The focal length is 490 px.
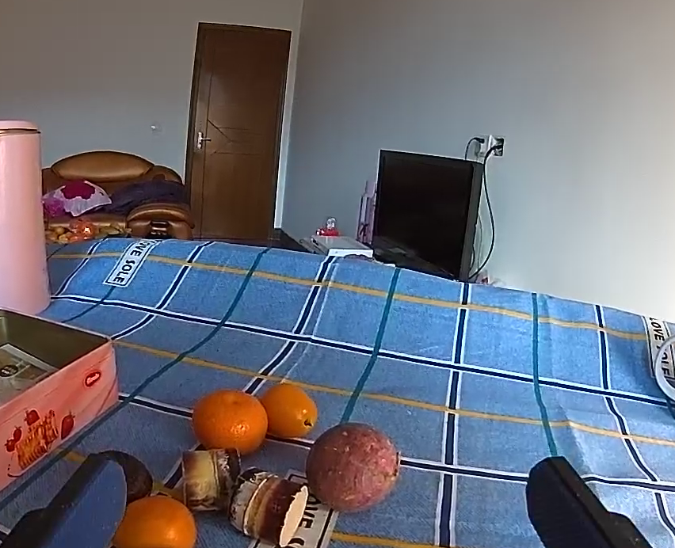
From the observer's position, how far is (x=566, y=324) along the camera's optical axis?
47.3 cm

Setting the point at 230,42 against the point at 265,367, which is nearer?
the point at 265,367

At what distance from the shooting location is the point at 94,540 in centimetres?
7.8

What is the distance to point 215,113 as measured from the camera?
14.214 ft

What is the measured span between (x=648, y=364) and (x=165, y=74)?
4494 mm

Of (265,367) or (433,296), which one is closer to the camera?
(265,367)

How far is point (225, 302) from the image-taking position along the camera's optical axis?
1.660 ft

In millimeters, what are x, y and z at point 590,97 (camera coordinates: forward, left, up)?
(1327, -799, 575)

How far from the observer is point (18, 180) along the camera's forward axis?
16.63 inches

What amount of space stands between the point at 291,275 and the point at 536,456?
12.73 inches

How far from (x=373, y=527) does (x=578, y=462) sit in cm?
16.5

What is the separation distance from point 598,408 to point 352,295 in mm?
272

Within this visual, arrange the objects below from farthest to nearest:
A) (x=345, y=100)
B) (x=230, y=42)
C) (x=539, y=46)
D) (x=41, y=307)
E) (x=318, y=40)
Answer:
(x=230, y=42) > (x=318, y=40) > (x=345, y=100) > (x=539, y=46) > (x=41, y=307)

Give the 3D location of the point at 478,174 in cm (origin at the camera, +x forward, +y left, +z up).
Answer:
(165.2, -49.5, 35.7)

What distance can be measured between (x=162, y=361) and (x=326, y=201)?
3.283m

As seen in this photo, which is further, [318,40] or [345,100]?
[318,40]

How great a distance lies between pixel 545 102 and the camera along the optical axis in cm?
151.9

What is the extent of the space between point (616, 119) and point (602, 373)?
113.8cm

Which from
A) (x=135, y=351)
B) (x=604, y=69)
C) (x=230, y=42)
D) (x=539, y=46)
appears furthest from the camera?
(x=230, y=42)

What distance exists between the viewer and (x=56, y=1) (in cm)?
339.5

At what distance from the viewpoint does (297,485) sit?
0.722 feet

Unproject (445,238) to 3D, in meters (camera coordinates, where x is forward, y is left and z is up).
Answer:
(1.822, -0.410, 0.137)

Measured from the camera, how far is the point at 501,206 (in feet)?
5.788
